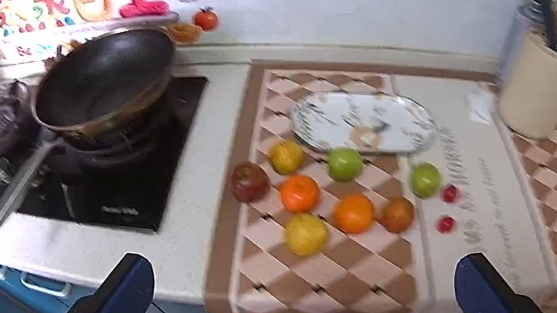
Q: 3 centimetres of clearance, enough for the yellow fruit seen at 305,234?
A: No.
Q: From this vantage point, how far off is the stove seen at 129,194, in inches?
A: 23.5 inches.
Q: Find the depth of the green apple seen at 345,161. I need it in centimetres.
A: 59.5 centimetres.
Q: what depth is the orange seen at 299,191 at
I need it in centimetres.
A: 56.1 centimetres.
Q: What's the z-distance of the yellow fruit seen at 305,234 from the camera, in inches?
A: 19.8 inches.
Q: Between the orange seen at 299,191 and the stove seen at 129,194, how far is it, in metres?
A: 0.304 metres.
